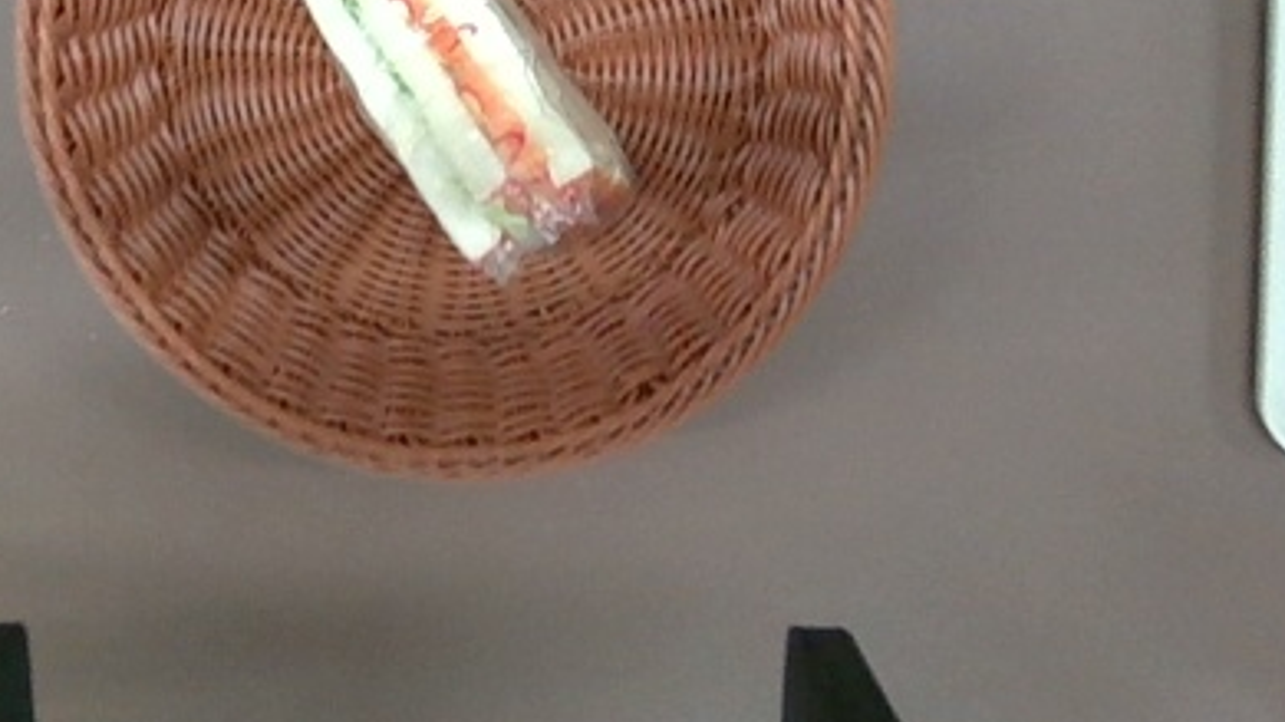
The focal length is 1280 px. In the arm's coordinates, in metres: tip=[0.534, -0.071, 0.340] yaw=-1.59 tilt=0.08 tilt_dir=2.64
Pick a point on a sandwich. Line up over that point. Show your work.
Sandwich: pixel (456, 64)
Where the gripper would land: (492, 253)
Offset right in the picture ≈ -0.012 m
Offset up in the picture ≈ 0.049 m
Picture right, in the arm's axes = (cos(yaw), sin(yaw)) = (cos(-1.59), sin(-1.59)) = (-0.019, -1.000)
Picture up, in the arm's axes = (-sin(yaw), cos(yaw)) = (1.000, -0.019)
Move = offset right * picture right + offset up * picture up = -0.012 * (-0.019, -1.000) + 0.049 * (1.000, -0.019) = (0.049, 0.011) m
Goal = tip + move = (0.534, -0.071) + (0.049, 0.011) = (0.583, -0.060) m
Length of the move = sqrt(0.049^2 + 0.011^2) = 0.050 m
Already lined up (within 0.02 m)? 0.050 >= 0.02, so no
